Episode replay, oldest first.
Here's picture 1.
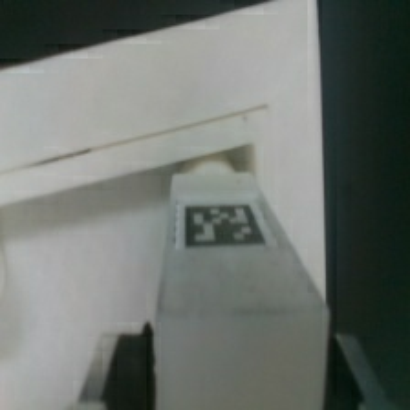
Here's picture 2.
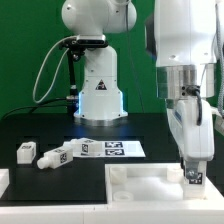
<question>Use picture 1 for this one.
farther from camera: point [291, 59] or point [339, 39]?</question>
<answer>point [339, 39]</answer>
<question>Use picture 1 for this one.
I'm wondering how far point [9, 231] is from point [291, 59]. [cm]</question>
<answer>13.4 cm</answer>
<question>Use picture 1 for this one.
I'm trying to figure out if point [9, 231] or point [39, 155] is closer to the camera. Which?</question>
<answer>point [39, 155]</answer>
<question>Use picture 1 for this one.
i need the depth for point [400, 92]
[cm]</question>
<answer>14.1 cm</answer>
